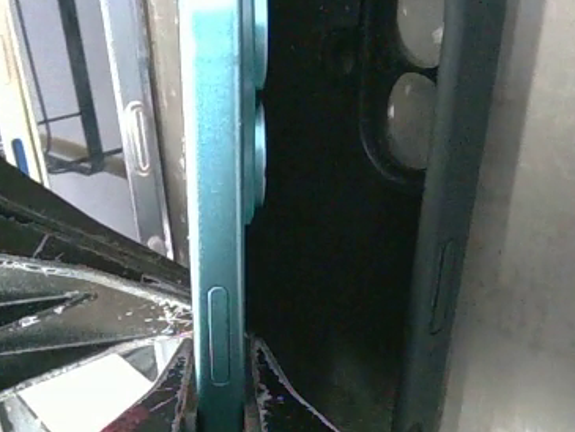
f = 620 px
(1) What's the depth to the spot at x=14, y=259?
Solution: The spot at x=14, y=259 sits about 14.3 cm away.
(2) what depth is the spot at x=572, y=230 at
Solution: Approximately 9.9 cm.
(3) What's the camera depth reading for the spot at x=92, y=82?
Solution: I'd estimate 18.1 cm.
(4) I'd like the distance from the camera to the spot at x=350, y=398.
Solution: Its depth is about 13.5 cm.
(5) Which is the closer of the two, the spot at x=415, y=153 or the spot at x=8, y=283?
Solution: The spot at x=415, y=153 is closer to the camera.
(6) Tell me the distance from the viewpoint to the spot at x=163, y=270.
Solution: 17.2 cm, roughly.
